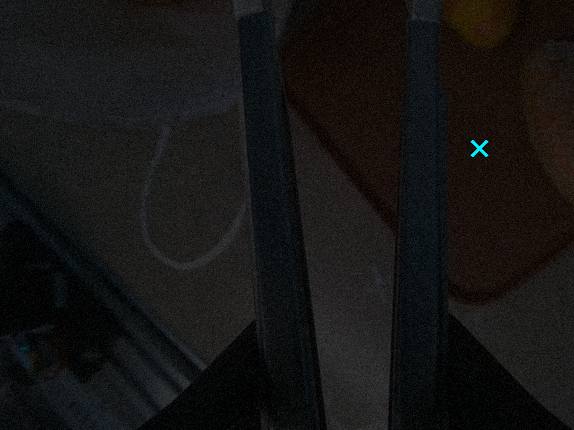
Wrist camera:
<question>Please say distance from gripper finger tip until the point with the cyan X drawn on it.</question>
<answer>0.247 m.</answer>
